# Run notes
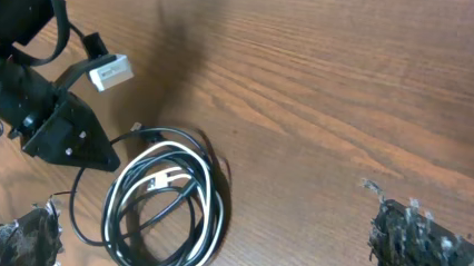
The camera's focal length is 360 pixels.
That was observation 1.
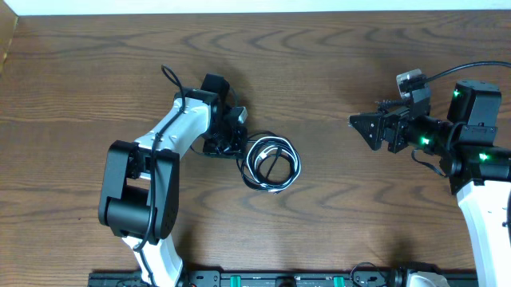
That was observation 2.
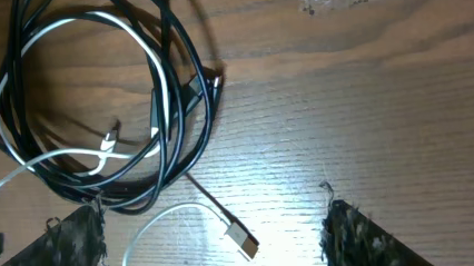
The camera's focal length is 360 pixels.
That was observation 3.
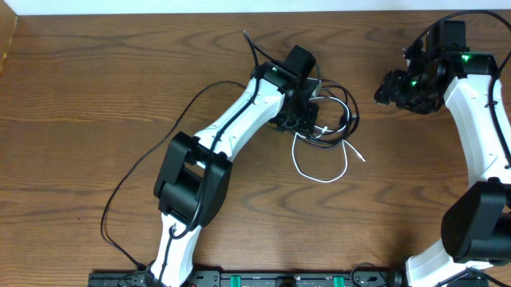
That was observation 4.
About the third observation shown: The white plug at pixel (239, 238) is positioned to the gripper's right.
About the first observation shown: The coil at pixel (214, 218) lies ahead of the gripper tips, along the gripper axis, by 20.0 centimeters.
